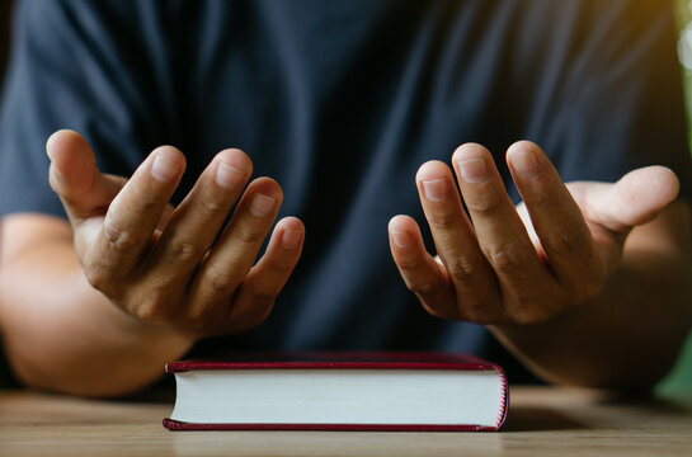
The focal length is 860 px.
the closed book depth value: 37.0 cm
